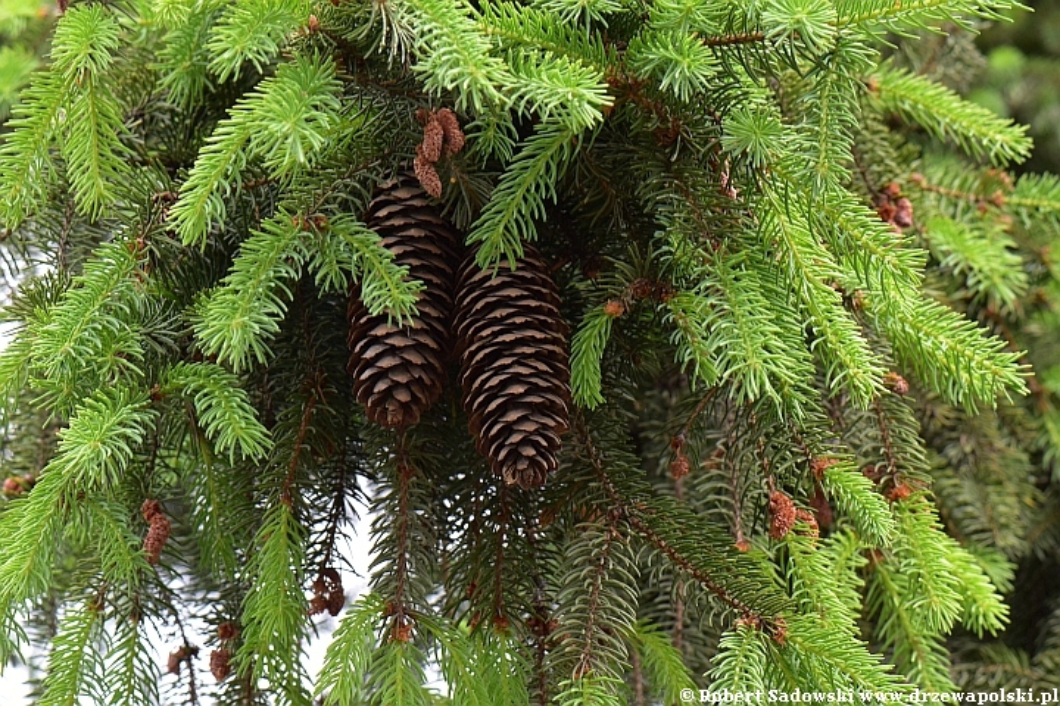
For this image, determine the depth of the large brown cone at pixel (x=421, y=343).
Answer: 66.1 cm
So how far is the spruce branch at pixel (x=948, y=115) from the large brown cone at pixel (x=421, y=343)?
Answer: 35.0 cm
How far does the camera sit from the point at (x=149, y=597)?
Answer: 71.7 cm
